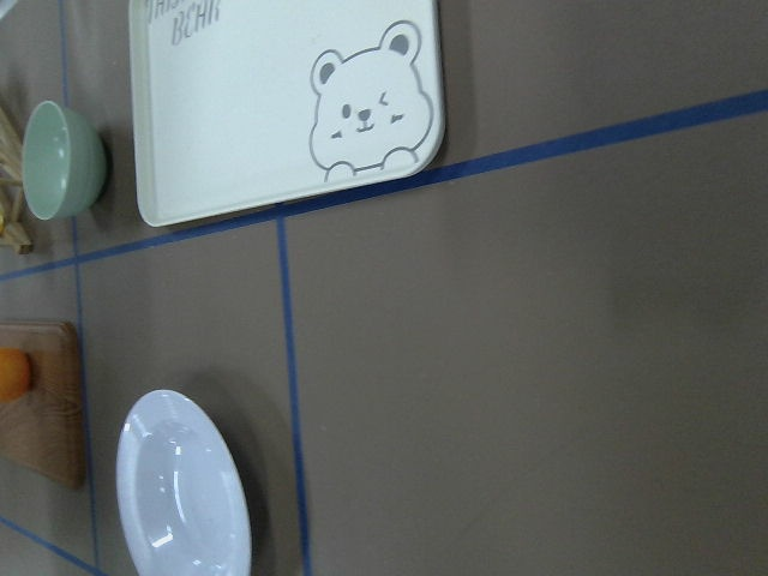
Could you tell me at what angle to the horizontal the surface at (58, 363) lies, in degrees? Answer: 2 degrees.
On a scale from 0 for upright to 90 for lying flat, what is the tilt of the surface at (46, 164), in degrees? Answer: 34 degrees.
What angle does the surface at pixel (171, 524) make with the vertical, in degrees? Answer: 72 degrees.
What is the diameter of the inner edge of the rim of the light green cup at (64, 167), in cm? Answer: 12.6 cm.
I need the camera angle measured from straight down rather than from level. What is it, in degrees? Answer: 39 degrees.
